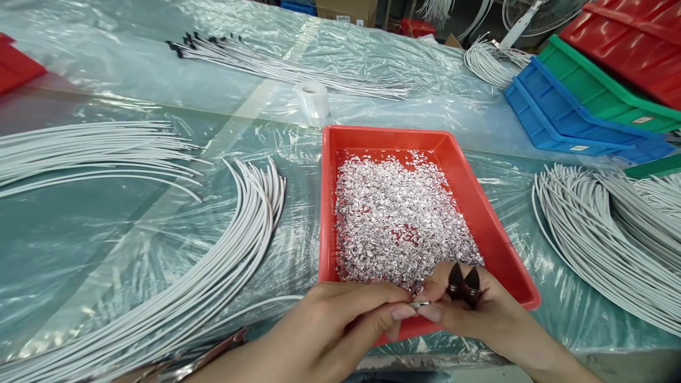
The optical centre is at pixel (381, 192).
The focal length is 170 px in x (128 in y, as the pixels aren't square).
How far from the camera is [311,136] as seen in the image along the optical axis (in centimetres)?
34.2

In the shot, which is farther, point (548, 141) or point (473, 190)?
point (548, 141)

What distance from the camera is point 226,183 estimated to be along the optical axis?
0.871ft

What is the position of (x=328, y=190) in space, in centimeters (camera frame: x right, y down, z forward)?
(-6.9, -0.4, 21.8)

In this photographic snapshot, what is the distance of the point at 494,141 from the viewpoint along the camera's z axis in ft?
1.445

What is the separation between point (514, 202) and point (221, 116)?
2.059 feet

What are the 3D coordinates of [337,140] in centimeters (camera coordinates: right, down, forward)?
(-8.0, -13.0, 31.3)

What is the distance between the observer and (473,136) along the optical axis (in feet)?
1.443

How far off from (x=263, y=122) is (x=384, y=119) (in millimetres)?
262

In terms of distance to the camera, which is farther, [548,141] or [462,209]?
[548,141]

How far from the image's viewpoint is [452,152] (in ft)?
1.059

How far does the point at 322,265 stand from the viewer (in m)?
0.176

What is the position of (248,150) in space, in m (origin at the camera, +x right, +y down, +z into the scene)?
(-0.238, -0.102, 0.300)

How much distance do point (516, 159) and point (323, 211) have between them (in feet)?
1.575

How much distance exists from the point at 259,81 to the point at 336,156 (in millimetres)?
345

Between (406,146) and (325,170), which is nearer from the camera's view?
(325,170)

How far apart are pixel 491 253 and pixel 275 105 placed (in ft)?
1.854

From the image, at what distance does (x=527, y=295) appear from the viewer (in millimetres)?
195

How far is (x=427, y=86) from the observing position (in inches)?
20.43

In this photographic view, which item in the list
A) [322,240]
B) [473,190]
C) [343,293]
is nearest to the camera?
[343,293]

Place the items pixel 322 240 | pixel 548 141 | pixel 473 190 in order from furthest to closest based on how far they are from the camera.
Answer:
pixel 548 141
pixel 473 190
pixel 322 240

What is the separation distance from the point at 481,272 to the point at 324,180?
21.5 centimetres

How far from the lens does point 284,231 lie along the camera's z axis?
239mm
